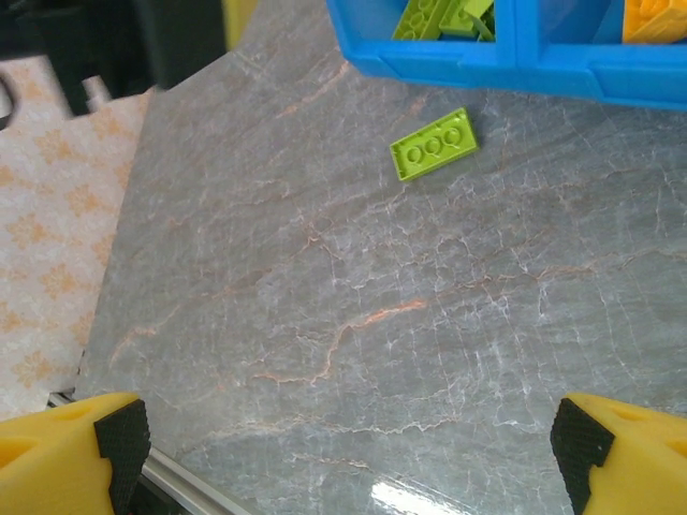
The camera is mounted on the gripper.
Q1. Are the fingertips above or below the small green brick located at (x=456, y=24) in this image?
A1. Below.

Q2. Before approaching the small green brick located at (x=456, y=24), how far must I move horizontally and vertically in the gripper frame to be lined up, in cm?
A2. Right by 8.7 centimetres and up by 9.2 centimetres.

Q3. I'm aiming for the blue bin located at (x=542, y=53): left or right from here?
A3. Right.

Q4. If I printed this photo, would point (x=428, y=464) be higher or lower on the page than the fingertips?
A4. Lower.

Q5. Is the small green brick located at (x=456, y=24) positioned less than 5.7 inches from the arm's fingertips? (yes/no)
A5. No.

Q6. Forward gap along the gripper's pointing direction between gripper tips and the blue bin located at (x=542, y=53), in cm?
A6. 19.1 centimetres.

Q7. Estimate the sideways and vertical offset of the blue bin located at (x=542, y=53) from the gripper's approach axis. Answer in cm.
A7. Right by 10.9 centimetres and up by 7.2 centimetres.

